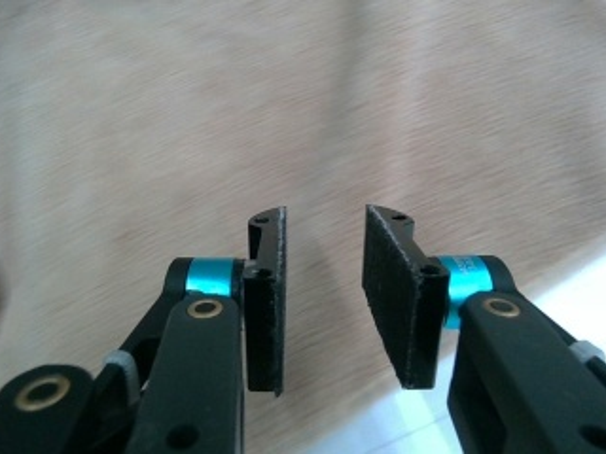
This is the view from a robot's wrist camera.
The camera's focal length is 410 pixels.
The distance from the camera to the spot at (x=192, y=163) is 19 cm.
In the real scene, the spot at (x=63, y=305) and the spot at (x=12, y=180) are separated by 8 cm, point to point.
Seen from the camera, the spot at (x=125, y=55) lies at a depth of 23 cm.
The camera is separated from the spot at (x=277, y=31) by 24 cm.
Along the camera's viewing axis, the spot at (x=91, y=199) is 19 cm out.
